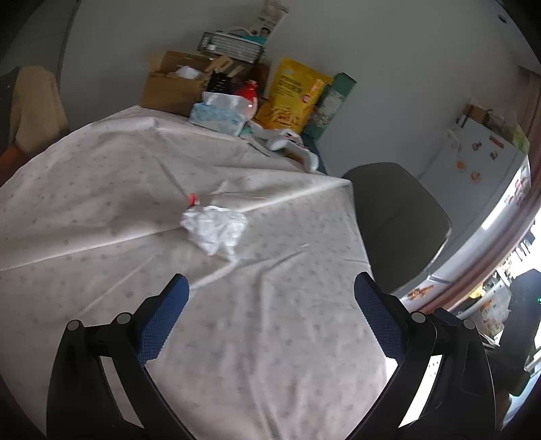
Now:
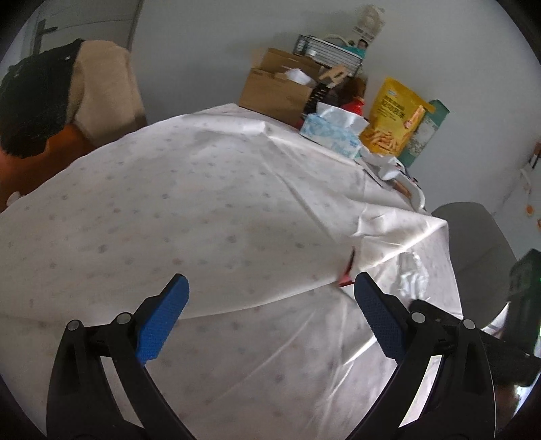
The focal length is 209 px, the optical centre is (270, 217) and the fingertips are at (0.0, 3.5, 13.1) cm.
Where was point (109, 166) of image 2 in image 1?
[38, 170]
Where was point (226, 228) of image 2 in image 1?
[105, 198]
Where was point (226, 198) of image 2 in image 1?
[110, 179]
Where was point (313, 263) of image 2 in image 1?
[162, 213]
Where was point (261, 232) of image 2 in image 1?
[130, 197]
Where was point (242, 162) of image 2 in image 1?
[128, 152]
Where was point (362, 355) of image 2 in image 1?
[209, 286]
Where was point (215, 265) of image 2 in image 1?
[95, 220]
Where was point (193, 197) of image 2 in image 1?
[88, 181]
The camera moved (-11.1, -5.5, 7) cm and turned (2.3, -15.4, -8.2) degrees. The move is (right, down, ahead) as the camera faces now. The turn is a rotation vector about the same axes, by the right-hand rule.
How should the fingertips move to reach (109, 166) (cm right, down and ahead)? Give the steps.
Match in image 1: (38, 170)
Lens distortion: too large to triangulate
Depth by eye ≈ 19.5 cm
Right of the camera ≈ -19.9 cm
Down from the camera ≈ -6.3 cm
Offset = (right, down, depth) − fingertips = (-19.9, -6.3, 19.5) − (0.0, 3.5, 13.1) = (-19.9, -9.8, 6.4) cm
Between the fingers? no
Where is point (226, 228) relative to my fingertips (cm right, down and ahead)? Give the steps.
Match in image 1: (105, 198)
Lens distortion: too large to triangulate
Depth by eye ≈ 20.4 cm
Right of the camera ≈ -4.4 cm
Down from the camera ≈ 1.2 cm
Offset = (right, down, depth) − fingertips = (-4.4, 1.2, 20.4) − (0.0, 3.5, 13.1) = (-4.4, -2.3, 7.3) cm
Between the fingers? no
